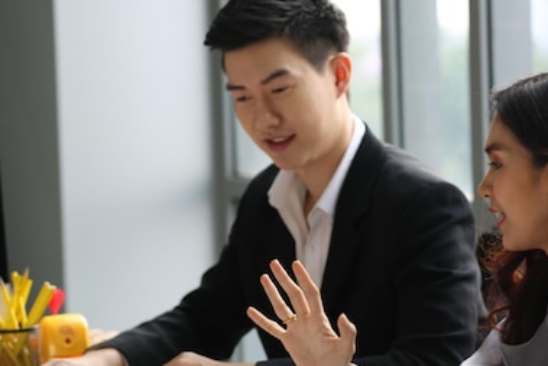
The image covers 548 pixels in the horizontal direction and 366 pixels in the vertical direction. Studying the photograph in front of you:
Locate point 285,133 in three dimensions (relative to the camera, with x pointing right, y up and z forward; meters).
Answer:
(0.02, 0.09, 2.45)

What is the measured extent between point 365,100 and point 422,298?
146 cm

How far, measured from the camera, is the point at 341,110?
252 cm

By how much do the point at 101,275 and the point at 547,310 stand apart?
2.33 meters

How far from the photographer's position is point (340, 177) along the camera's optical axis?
8.12 feet

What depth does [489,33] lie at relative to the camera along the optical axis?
10.2 ft

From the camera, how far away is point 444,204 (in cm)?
234

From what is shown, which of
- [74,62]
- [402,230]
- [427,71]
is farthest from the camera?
[74,62]

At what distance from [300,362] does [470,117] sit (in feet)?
4.22

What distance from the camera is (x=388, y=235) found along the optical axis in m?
2.34

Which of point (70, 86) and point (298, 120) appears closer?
point (298, 120)

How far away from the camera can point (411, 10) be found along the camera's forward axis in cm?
339

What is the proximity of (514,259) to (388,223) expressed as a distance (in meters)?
0.36

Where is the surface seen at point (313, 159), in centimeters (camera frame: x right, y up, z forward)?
(7, 4, 249)

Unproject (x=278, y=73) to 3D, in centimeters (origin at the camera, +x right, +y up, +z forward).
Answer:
(1, 20, 242)

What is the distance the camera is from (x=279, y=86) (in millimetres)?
2428

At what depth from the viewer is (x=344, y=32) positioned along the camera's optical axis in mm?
2553

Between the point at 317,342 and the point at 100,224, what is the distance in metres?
2.19

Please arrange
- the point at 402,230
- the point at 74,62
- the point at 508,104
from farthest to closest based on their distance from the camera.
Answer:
the point at 74,62
the point at 402,230
the point at 508,104

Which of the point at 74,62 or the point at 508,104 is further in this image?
the point at 74,62

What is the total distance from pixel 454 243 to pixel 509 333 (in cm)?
33

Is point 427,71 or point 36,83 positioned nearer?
point 427,71

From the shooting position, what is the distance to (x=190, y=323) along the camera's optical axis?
2629mm
